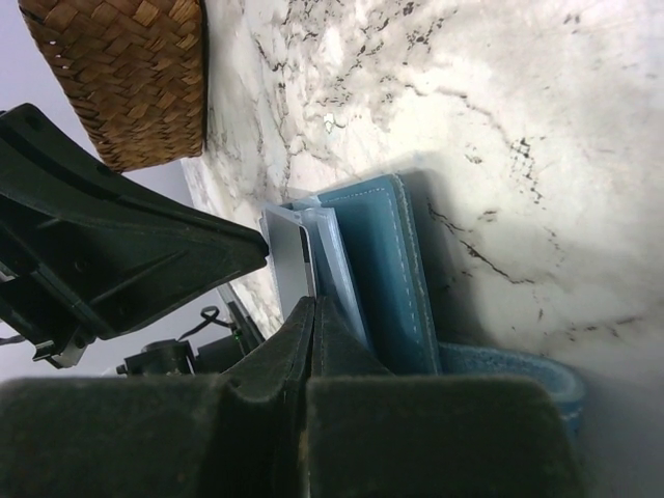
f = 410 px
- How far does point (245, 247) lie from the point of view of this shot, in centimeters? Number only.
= 19.0
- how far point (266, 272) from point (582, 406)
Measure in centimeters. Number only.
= 24.3
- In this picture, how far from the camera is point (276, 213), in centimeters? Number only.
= 17.2
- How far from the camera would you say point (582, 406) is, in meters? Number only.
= 0.068
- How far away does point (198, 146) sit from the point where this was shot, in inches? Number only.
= 13.7
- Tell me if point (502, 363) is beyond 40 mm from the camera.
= Yes
